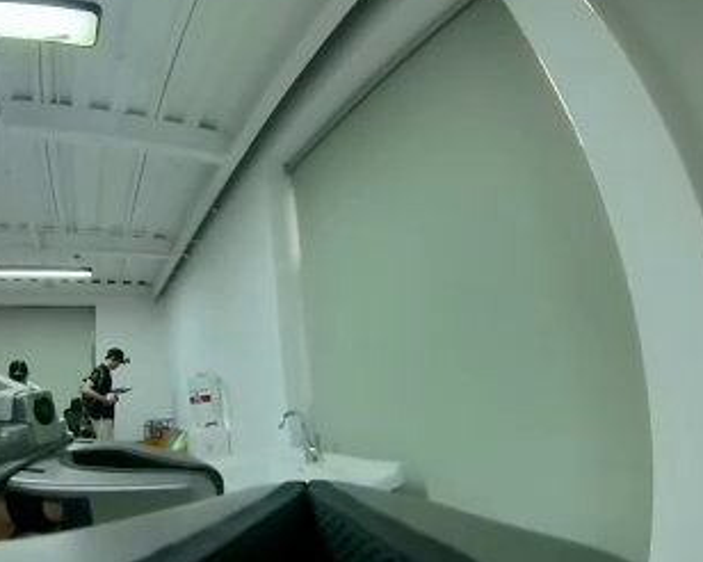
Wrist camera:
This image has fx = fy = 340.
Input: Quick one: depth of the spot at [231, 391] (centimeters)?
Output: ~227.6 cm
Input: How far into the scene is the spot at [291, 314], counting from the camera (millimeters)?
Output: ~1845 mm
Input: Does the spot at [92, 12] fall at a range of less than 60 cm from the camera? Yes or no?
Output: no
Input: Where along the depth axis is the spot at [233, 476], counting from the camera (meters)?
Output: ~1.265 m
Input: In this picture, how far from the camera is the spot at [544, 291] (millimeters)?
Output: ~952 mm
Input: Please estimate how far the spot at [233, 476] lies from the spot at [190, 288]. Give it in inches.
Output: ~91.6 in
